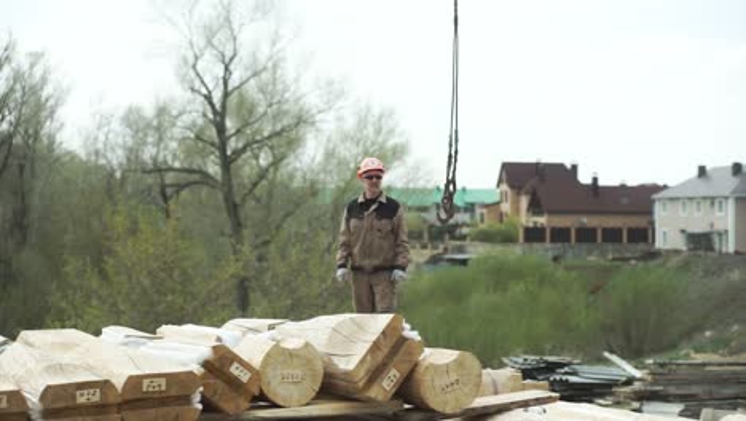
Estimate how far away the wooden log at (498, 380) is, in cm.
1488.0
